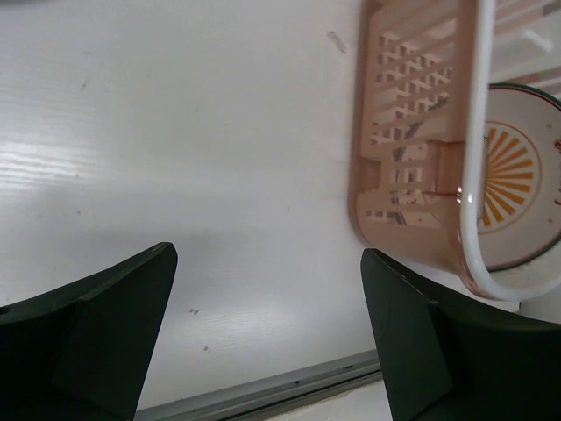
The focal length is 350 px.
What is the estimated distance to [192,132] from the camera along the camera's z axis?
311 mm

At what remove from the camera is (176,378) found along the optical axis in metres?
0.316

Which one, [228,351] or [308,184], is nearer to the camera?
[228,351]

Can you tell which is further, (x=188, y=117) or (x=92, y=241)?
(x=188, y=117)

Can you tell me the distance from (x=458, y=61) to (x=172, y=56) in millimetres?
244

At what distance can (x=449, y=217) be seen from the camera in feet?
0.933

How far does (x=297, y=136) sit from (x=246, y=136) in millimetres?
63

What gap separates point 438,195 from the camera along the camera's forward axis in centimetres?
28.4

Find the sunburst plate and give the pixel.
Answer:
(517,188)

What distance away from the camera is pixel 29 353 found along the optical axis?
0.214ft

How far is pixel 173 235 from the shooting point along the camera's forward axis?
0.307 meters

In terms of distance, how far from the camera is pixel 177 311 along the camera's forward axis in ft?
1.027

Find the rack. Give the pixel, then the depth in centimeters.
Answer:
(412, 149), 32.5 centimeters

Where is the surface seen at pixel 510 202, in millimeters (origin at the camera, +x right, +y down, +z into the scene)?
(233, -12, 346)

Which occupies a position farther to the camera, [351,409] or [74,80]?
[351,409]

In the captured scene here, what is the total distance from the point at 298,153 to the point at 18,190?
251 millimetres

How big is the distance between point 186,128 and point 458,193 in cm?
23.7

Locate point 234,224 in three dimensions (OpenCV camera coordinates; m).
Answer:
(-0.045, 0.011, 0.340)

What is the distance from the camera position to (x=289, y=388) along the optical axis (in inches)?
15.46
